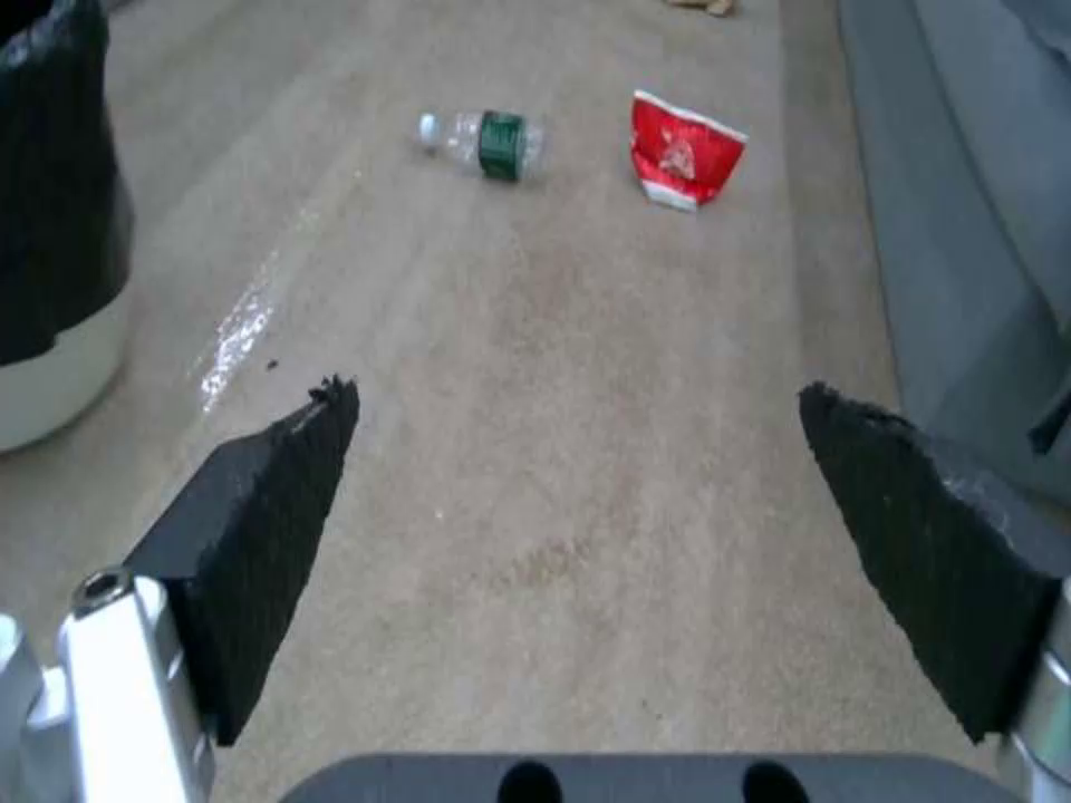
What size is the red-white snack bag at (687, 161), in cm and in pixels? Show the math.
Real size ≈ 13.8 cm
Edge pixels: (632, 139), (727, 178)
Apparent size = √((727 − 632)² + (178 − 139)²) = 103 px
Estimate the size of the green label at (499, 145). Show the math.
Real size ≈ 5.7 cm
Edge pixels: (479, 143), (522, 149)
Apparent size = √((522 − 479)² + (149 − 143)²) = 43 px
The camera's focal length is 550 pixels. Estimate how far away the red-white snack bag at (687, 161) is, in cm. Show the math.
Distance = focal length × real size / apparent size = 550 × 13.8 / 103 = 73.7 cm
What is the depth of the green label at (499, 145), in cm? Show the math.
Distance = focal length × real size / apparent size = 550 × 5.7 / 43 = 72.9 cm
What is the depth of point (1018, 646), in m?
0.075
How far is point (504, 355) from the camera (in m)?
0.596
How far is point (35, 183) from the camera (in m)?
0.357
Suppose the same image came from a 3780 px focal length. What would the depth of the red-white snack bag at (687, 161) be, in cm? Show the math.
Distance = focal length × real size / apparent size = 3780 × 13.8 / 103 = 506.4 cm
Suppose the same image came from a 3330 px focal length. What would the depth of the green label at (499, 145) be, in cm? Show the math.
Distance = focal length × real size / apparent size = 3330 × 5.7 / 43 = 441.4 cm
